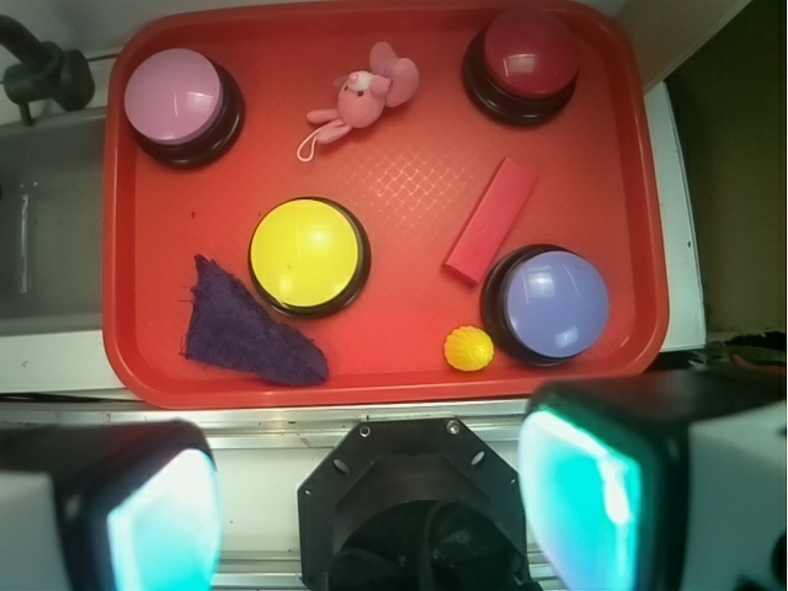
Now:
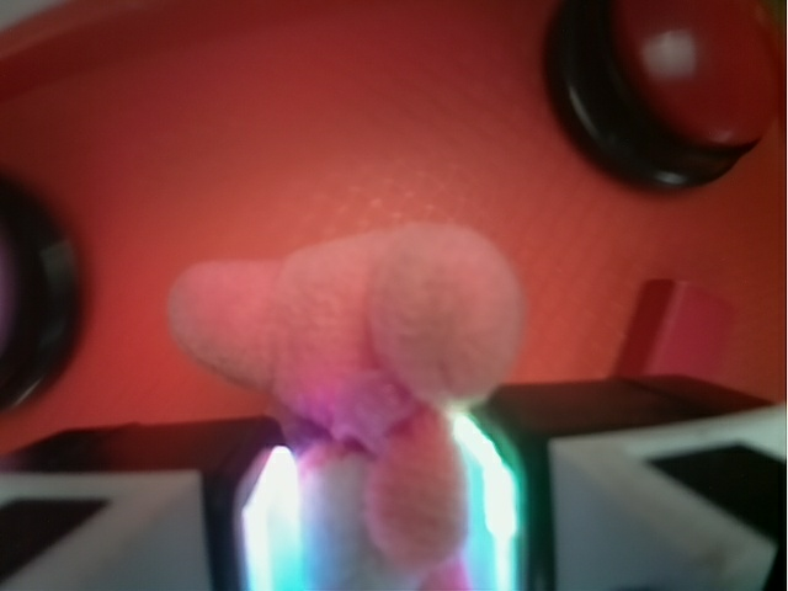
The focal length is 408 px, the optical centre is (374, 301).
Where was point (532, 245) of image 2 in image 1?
[460, 144]
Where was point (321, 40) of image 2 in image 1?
[373, 37]
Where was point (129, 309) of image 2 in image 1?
[261, 140]
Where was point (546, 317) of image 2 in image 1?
[462, 180]
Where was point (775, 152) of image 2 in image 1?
[624, 120]
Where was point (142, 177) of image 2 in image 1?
[280, 84]
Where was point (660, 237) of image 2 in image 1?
[535, 152]
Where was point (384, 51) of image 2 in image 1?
[402, 45]
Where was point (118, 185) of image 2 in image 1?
[268, 85]
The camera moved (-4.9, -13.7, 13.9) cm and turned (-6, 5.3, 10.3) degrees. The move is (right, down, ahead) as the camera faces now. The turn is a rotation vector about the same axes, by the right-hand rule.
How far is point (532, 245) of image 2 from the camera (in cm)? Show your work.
Same point in image 1: (460, 144)
Lens distortion: small
Corrected for the turn = (460, 144) rotated by (6, -5.3, -10.3) degrees = (390, 85)
Parallax in y = 85 − 245 = -160 px
Pixels from centre = 85 − 301 = -216 px
Depth = (focal length × move down − pixels from centre × move ahead) ÷ parallax = (408 × (-13.7) − (-216) × 13.9) ÷ (-160) = (-5589.6 − (-3002.4)) ÷ (-160) = -2587.2 ÷ (-160) = 16.2 cm
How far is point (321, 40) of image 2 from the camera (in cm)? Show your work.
Same point in image 1: (373, 37)
Lens distortion: too large to triangulate
Depth by eye ≈ 14.5 cm
